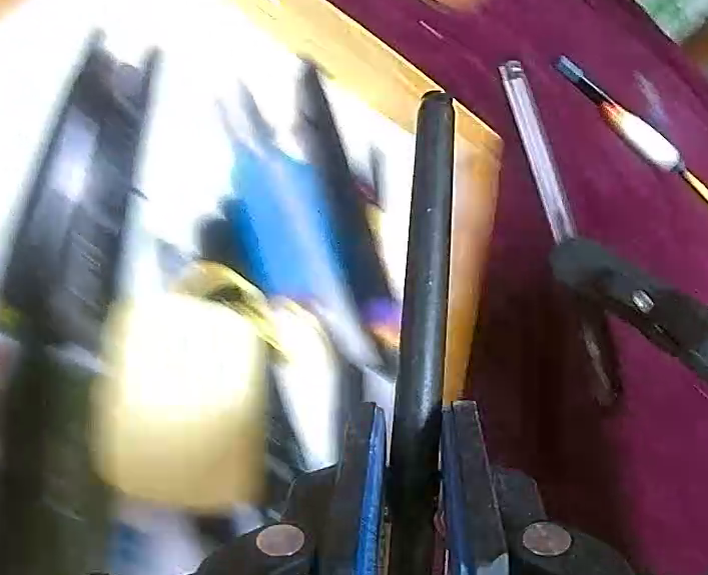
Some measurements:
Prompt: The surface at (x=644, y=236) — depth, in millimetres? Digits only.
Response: 442

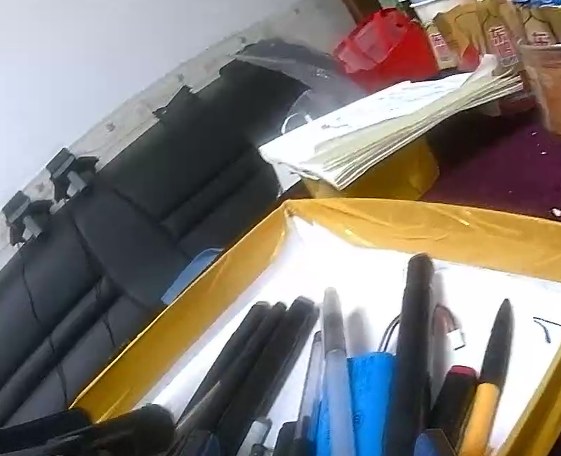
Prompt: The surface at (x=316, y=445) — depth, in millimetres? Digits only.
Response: 155

